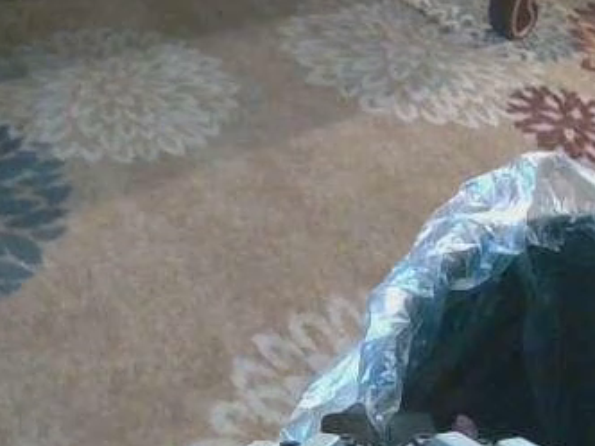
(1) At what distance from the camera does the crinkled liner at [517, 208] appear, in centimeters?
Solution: 24.6 cm
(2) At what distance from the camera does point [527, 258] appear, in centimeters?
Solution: 24.2 cm
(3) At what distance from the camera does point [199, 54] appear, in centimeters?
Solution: 108.8 cm
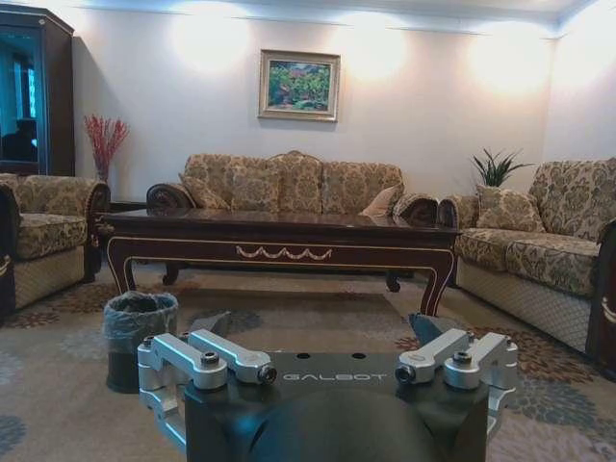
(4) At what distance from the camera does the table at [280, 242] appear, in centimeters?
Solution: 181.3 cm
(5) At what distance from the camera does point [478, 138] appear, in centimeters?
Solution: 387.2 cm
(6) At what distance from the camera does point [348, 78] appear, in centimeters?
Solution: 376.1 cm
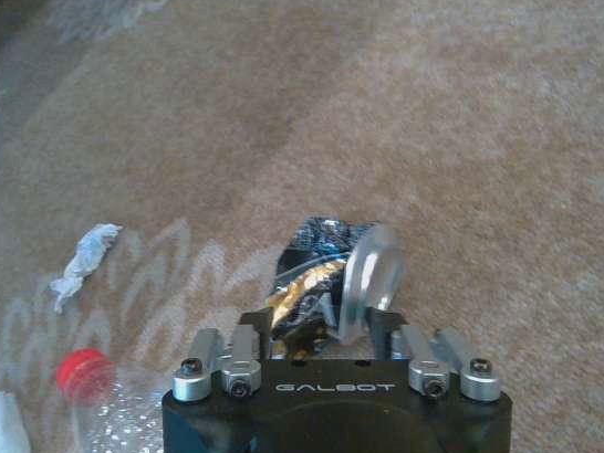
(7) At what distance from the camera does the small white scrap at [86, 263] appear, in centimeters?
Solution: 37.0 cm
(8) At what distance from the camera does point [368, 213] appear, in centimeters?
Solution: 28.6 cm
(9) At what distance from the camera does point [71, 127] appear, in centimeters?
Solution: 51.1 cm
